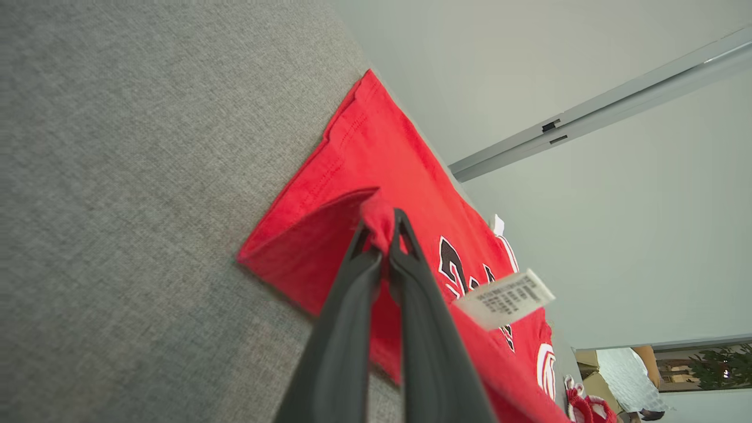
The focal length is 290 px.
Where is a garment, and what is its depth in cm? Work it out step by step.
Location: (623, 369)
Edge pixels: (611, 391), (647, 372)
Span in pixels = √((647 − 611)² + (391 − 372)²) = 41 px
Physical span ≈ 16.1 cm
Depth = focal length × physical span / span in pixels = 290 × 16.1 / 41 = 113.9 cm
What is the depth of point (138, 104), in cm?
11.1
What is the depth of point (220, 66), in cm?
14.6
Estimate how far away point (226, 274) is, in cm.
11.7
